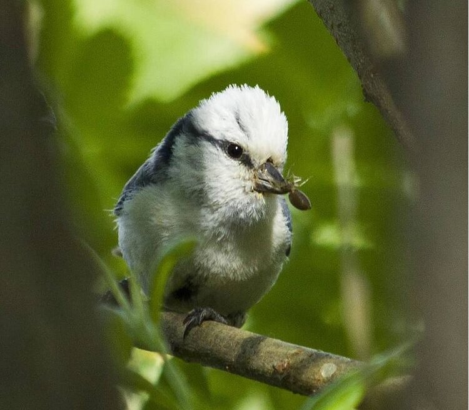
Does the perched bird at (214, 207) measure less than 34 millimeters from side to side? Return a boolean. False
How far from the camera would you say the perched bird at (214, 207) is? 35.4 centimeters, roughly.
